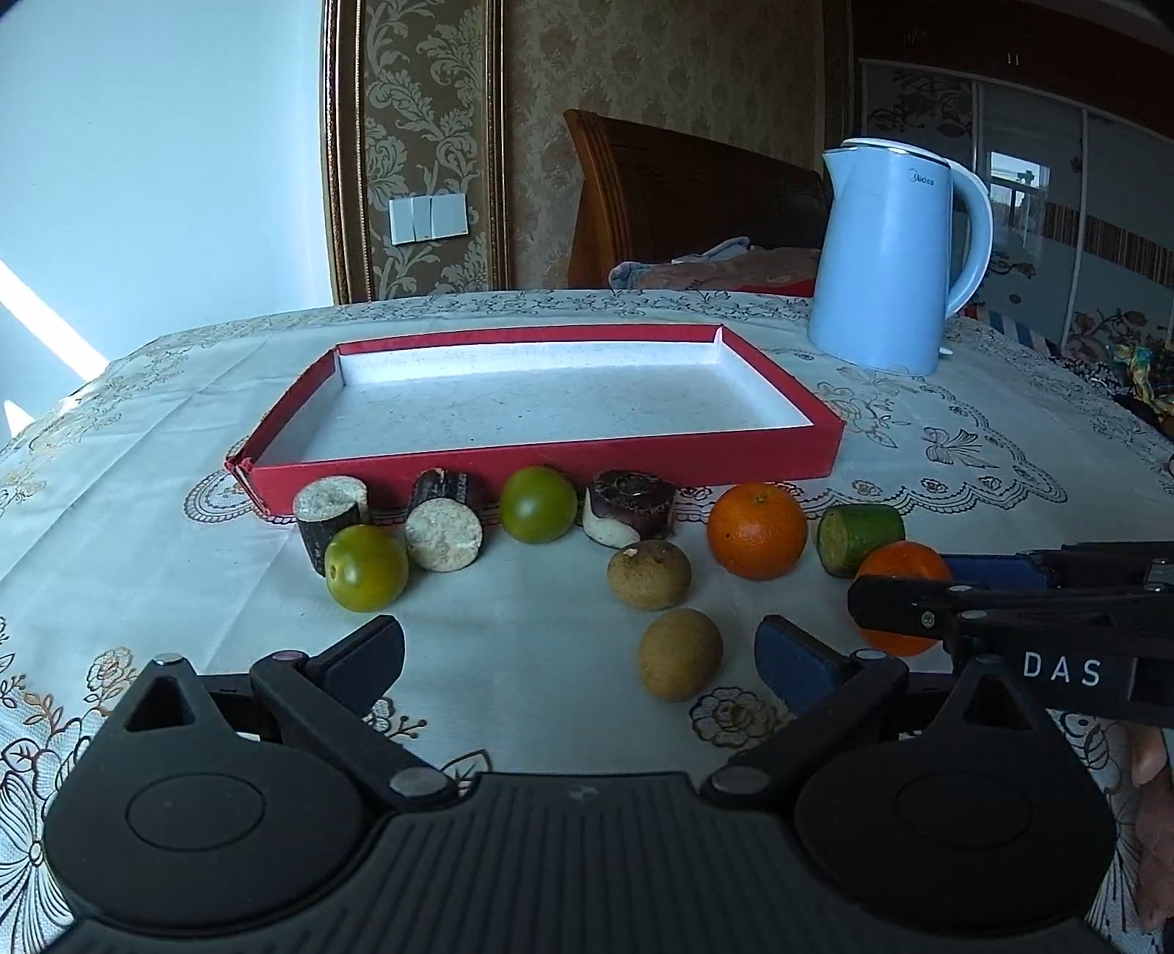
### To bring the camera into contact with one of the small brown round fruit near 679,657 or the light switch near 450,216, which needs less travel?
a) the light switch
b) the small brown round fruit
b)

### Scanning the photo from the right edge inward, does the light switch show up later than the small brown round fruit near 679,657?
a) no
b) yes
b)

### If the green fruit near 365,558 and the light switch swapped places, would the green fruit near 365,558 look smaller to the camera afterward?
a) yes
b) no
a)

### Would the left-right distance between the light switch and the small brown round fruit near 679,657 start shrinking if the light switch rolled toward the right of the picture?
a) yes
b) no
a)

